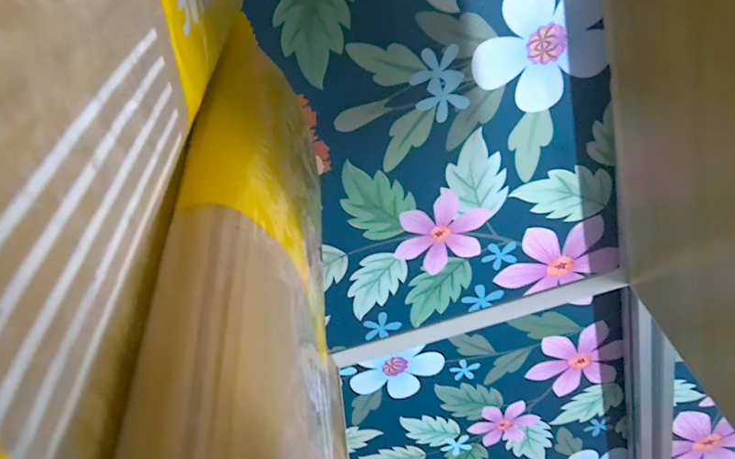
**Question:** What's the spatial distance between the point at (302, 227) and the point at (683, 428)?
a: 129 cm
b: 35 cm
c: 68 cm
d: 245 cm
**Answer:** c

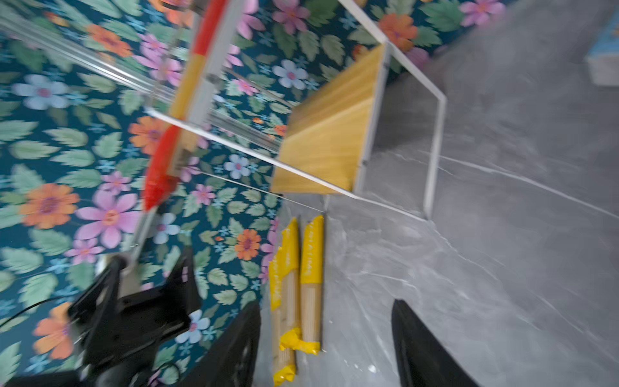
**Question:** What's the spatial distance between the point at (366, 332) and the point at (467, 315)?
a: 11 cm
b: 17 cm
**Answer:** b

